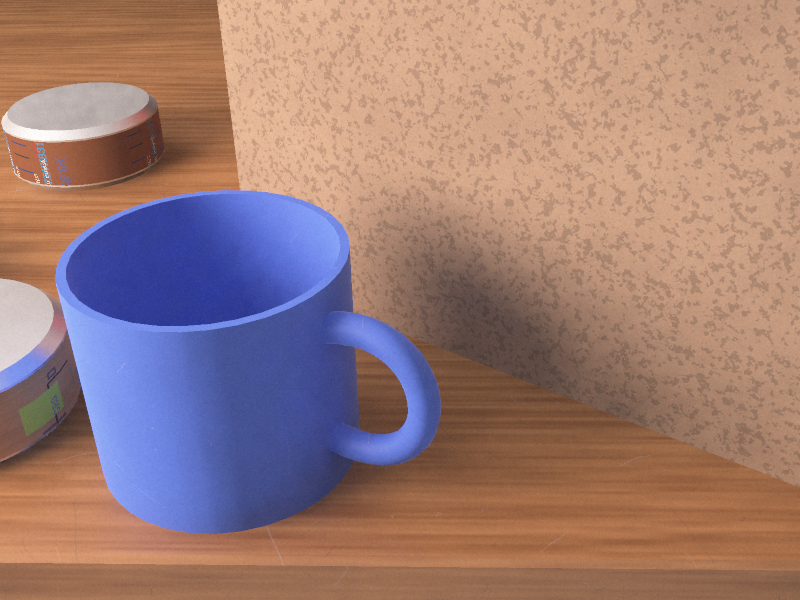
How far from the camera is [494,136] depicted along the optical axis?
0.319 m

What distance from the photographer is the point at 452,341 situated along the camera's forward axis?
375mm

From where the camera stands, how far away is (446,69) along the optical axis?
0.319 m

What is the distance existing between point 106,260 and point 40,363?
0.143 ft

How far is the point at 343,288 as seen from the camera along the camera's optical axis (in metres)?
0.288

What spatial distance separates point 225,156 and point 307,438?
0.299 metres

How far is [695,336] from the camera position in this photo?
30.7cm

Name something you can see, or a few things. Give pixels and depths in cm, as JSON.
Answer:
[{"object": "can", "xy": [83, 136], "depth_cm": 49.8}]

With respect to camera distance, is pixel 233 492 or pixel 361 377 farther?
pixel 361 377

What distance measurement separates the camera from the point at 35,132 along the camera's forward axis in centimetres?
49.9

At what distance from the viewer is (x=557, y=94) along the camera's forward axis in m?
0.298

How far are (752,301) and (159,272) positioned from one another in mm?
200

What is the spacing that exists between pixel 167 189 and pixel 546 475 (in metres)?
0.291

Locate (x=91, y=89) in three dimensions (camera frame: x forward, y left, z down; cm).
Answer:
(55.2, 18.1, -12.3)

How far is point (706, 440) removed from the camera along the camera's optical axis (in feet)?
1.059

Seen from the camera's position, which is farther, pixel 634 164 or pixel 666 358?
pixel 666 358

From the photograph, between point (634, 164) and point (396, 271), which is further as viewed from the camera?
point (396, 271)

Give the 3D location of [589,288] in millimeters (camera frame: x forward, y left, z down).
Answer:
(324, -65, -4)
